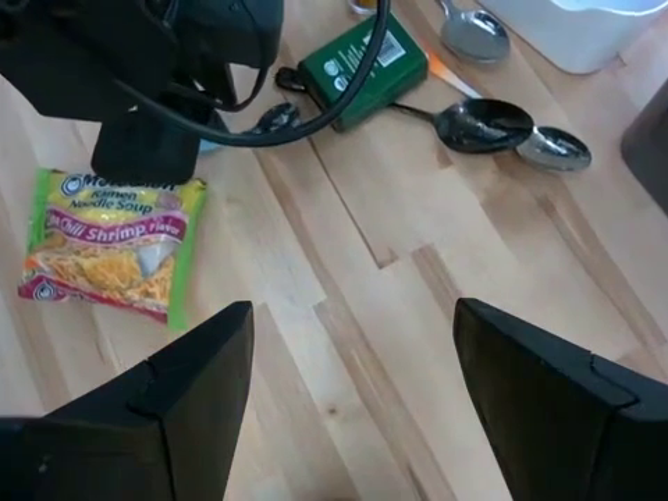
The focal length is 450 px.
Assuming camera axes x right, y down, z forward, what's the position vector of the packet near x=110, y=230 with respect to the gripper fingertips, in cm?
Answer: (-16.3, -3.1, 21.8)
